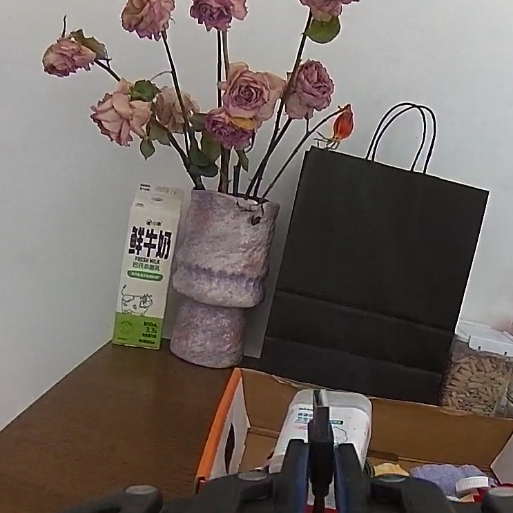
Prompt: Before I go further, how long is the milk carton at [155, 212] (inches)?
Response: 9 in end to end.

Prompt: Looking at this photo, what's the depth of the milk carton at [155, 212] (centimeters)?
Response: I'd estimate 67 cm.

